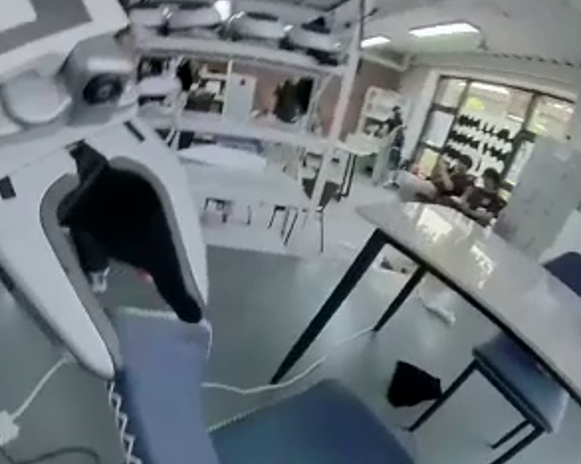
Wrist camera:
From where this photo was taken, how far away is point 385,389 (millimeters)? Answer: 1248 millimeters
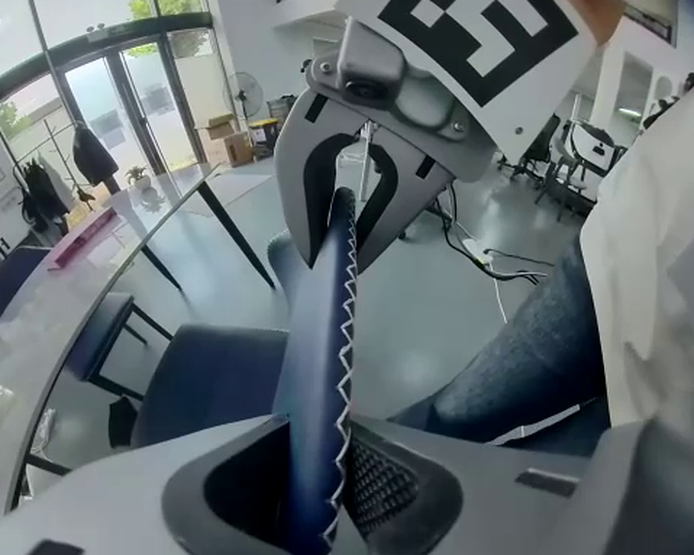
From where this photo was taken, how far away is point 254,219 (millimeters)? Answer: 1857 millimeters
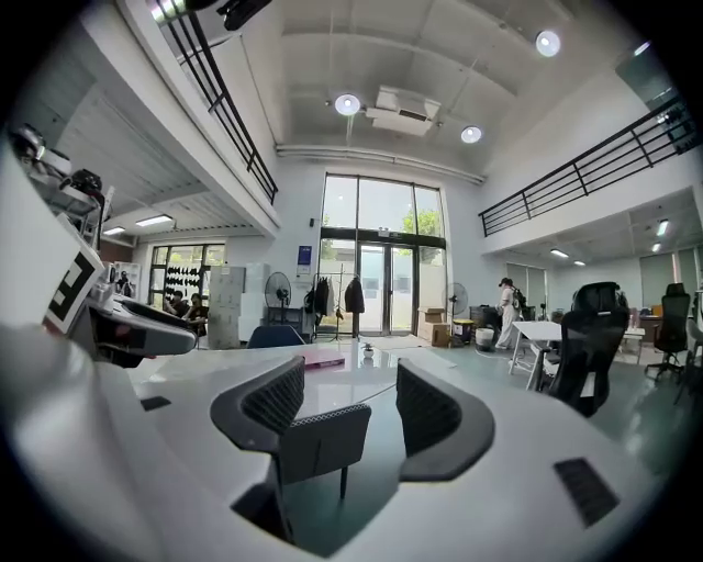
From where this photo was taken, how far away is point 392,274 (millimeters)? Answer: 4392 millimeters
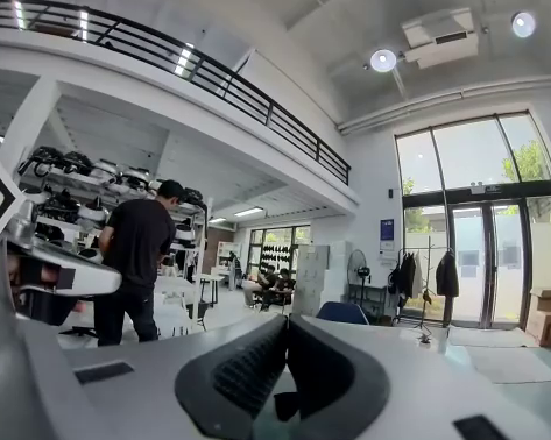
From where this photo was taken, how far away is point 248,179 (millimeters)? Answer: 3630 millimeters
